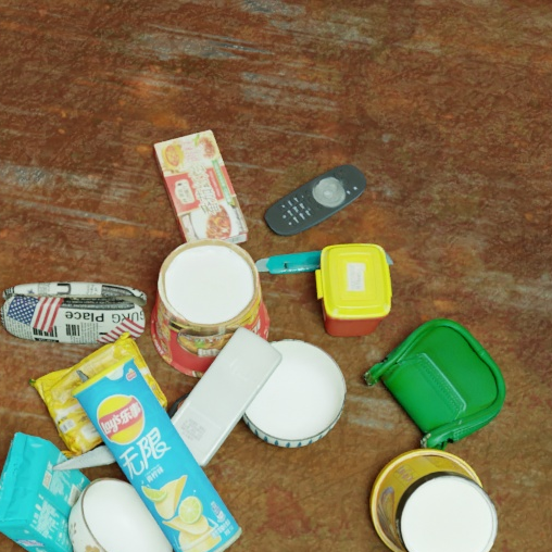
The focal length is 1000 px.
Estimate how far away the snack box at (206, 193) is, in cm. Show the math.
Endpoints: (196, 132), (233, 243)
Actual size ≈ 14.1 cm
Size in the image = √((233 − 196)² + (243 − 132)²) = 117 px
Distance from the camera = focal length × actual size ÷ size in the image = 1000 × 14.1 ÷ 117 = 120.5 cm
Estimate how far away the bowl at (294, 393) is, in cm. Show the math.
Endpoints: (316, 346), (278, 446)
Actual size ≈ 11.7 cm
Size in the image = √((316 − 278)² + (446 − 346)²) = 107 px
Distance from the camera = focal length × actual size ÷ size in the image = 1000 × 11.7 ÷ 107 = 109.3 cm
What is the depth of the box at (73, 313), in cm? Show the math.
Endpoints: (0, 313), (145, 313)
Actual size ≈ 16.3 cm
Size in the image = 145 − 0 = 145 px
Distance from the camera = focal length × actual size ÷ size in the image = 1000 × 16.3 ÷ 145 = 112.4 cm
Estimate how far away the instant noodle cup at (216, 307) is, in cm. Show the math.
Endpoints: (198, 240), (198, 377)
Actual size ≈ 15.2 cm
Size in the image = 377 − 240 = 137 px
Distance from the camera = focal length × actual size ÷ size in the image = 1000 × 15.2 ÷ 137 = 110.9 cm
